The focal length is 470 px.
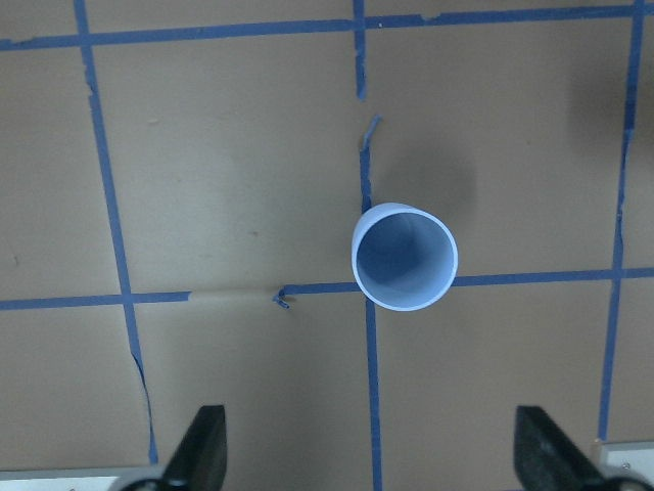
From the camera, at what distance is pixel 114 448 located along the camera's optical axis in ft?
1.66

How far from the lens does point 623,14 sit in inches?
16.12

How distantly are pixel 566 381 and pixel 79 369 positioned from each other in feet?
1.65

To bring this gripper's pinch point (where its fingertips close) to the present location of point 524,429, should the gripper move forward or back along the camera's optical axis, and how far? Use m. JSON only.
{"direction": "back", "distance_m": 0.023}

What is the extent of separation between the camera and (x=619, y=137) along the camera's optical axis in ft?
1.42

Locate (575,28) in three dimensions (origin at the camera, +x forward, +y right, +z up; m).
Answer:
(0.412, 0.215, 0.191)

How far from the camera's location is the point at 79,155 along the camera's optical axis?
0.43 meters

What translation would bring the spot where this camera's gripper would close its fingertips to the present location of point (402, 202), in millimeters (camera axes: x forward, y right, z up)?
(287, 56, 100)

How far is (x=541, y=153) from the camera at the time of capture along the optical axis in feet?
1.43

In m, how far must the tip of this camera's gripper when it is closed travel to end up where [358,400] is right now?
0.35

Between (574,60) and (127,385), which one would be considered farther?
(127,385)

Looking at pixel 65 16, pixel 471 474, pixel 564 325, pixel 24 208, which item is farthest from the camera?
pixel 471 474

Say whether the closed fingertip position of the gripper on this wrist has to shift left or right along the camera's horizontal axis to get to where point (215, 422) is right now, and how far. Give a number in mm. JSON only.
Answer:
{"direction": "left", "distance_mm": 45}

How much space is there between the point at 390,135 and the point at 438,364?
235 millimetres

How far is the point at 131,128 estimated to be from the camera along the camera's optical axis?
42.9 cm

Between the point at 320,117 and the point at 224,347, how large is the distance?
0.24 m

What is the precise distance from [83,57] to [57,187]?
12.0cm

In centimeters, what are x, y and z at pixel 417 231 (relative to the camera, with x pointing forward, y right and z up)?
(43.8, 8.1, 1.5)

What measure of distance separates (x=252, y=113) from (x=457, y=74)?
0.608 ft

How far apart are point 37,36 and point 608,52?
50.1cm

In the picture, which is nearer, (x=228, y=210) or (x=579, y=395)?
(x=228, y=210)

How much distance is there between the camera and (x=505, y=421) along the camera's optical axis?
1.645ft

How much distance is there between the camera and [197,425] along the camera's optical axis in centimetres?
13.1

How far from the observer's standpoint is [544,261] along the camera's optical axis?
1.513 ft

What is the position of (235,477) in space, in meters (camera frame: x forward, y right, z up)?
(0.515, -0.102, -0.250)

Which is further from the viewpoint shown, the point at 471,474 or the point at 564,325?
the point at 471,474

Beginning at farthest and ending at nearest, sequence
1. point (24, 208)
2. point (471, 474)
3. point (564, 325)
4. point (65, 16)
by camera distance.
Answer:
point (471, 474)
point (564, 325)
point (24, 208)
point (65, 16)
